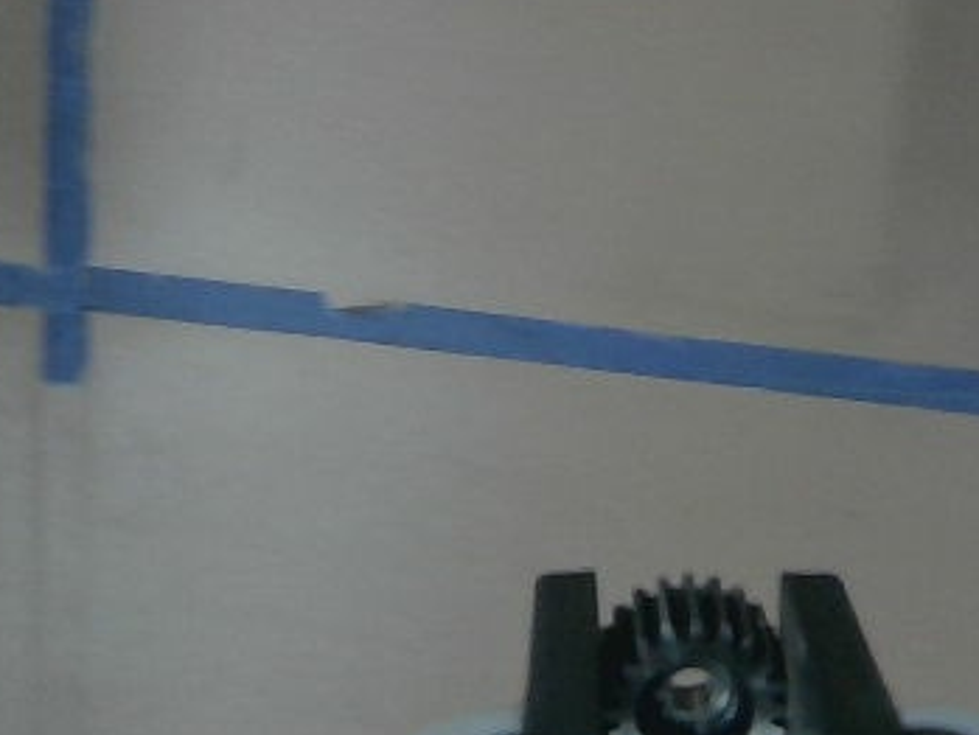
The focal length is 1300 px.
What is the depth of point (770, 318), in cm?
27.6
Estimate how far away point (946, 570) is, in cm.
28.9
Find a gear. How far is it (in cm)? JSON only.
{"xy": [694, 683], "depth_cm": 14.1}
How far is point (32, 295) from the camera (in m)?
0.28
